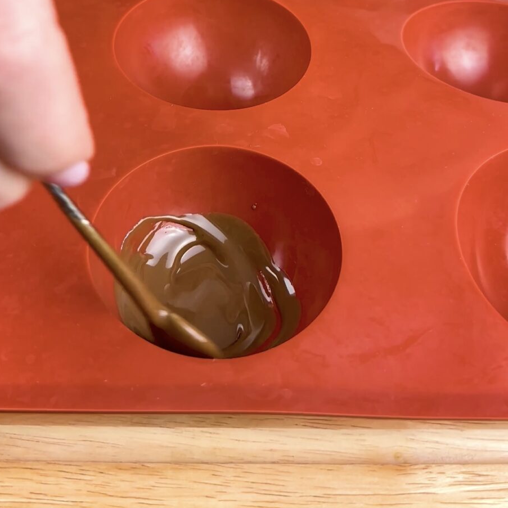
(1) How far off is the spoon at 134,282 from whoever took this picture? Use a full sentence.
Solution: Seen from the camera, the spoon at 134,282 lies at a depth of 21.9 cm.
